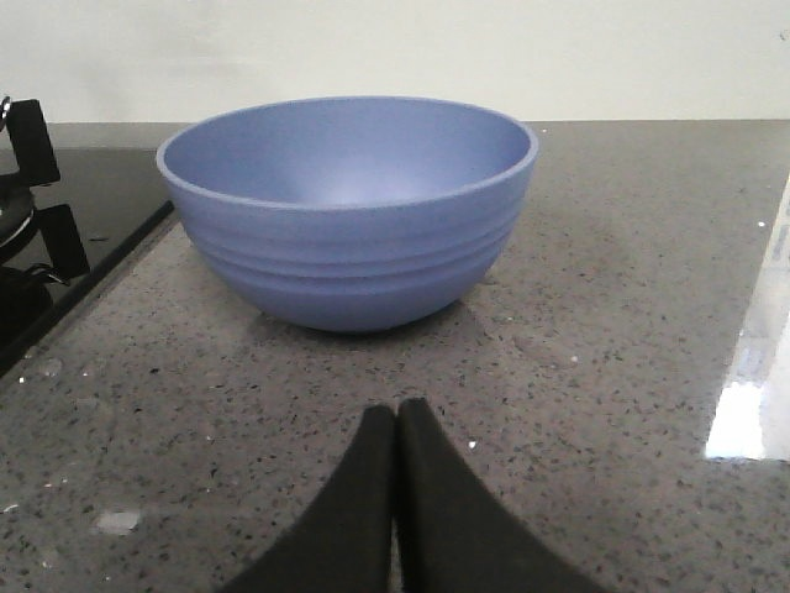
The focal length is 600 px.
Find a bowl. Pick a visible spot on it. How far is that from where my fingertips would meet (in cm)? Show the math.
Where the fingertips would meet: at (403, 447), depth ≈ 11.7 cm
Bowl: at (349, 213), depth ≈ 17.8 cm
Ahead = object depth − fingertip depth = 17.8 − 11.7 = 6.1 cm
Right of the fingertips ≈ -1.5 cm
Down from the fingertips ≈ -5.3 cm
Total distance = √(ahead² + right² + down²) = √(6.1² + (-1.5)² + (-5.3)²) = 8.2 cm
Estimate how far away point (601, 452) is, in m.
0.191
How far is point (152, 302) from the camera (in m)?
0.279
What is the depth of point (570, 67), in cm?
52.7
